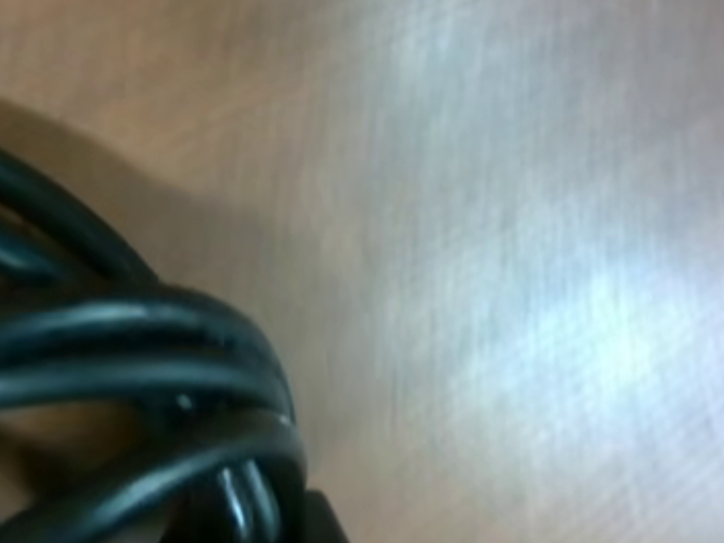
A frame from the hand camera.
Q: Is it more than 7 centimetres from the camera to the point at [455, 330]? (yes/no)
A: yes
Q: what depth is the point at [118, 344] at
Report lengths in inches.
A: It's 2.7 inches away.
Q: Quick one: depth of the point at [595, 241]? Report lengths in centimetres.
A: The camera is 12.9 centimetres from the point at [595, 241].
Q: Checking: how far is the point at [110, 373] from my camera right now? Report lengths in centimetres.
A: About 6.8 centimetres.
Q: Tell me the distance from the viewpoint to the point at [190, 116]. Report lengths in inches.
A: I'd say 3.6 inches.
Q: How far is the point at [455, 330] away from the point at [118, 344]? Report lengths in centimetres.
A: Around 6.4 centimetres.
